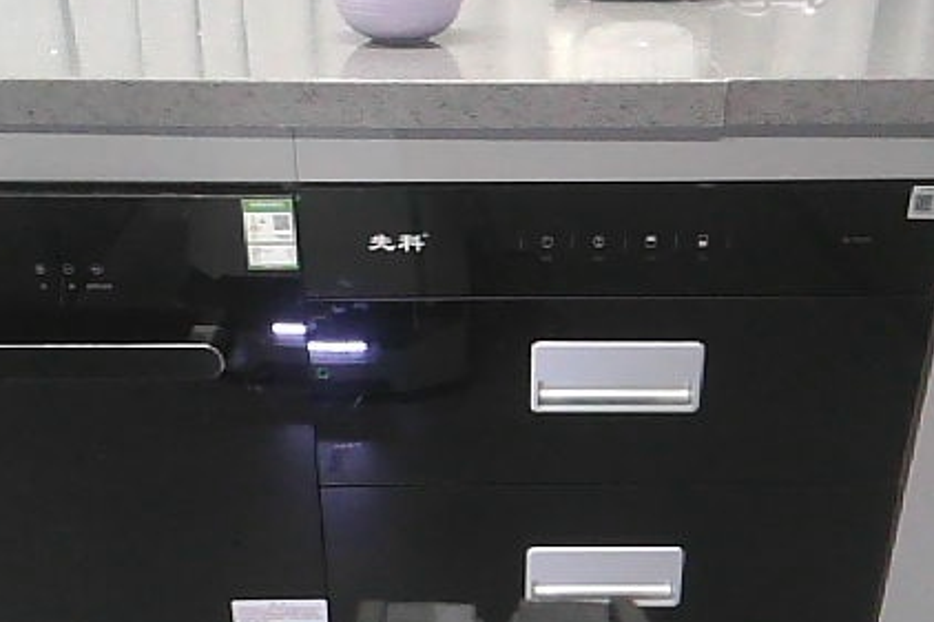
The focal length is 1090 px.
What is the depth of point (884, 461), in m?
1.095
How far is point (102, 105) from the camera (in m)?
0.915
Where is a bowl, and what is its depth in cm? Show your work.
Position in the image: (399, 5)
Opposite edges: (337, 6), (459, 6)
Apparent span = 459 − 337 = 122 px
Real span ≈ 11.4 cm
Distance from the camera = focal length × real span / apparent span = 1090 × 11.4 / 122 = 101.9 cm
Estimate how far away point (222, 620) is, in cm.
116.6
